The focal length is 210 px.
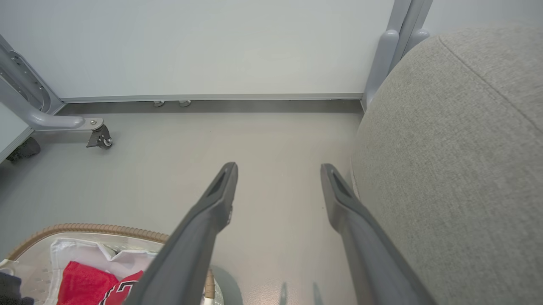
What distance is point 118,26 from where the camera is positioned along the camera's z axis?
456 millimetres

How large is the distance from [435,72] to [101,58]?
692mm

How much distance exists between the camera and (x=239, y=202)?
444 millimetres

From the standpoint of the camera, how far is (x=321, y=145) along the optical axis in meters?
0.536

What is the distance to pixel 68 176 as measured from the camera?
521 mm

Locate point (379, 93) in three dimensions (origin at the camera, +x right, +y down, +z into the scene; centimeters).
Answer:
(14.4, -7.7, 27.7)

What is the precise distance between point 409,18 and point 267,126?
1.316ft

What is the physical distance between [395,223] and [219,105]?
0.596m

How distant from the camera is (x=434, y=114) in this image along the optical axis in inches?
6.78

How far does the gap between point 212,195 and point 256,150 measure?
0.455 meters

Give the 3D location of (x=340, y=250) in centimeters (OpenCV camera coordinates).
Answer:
(12.3, 17.8, 37.0)

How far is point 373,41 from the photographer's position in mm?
452

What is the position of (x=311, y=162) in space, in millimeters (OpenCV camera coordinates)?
(97, 26, 503)

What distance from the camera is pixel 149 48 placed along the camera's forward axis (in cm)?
49.3

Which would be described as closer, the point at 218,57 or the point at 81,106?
the point at 218,57

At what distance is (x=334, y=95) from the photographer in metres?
0.560

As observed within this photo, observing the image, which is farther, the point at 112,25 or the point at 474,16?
the point at 112,25

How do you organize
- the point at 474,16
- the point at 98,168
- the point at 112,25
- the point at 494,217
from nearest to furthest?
the point at 494,217 < the point at 474,16 < the point at 112,25 < the point at 98,168

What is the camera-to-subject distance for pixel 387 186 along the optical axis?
0.217m

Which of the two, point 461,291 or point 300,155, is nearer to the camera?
point 461,291

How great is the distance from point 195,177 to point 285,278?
0.967 feet

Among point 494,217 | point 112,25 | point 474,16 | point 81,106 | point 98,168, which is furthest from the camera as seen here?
point 81,106

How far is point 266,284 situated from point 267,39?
487mm
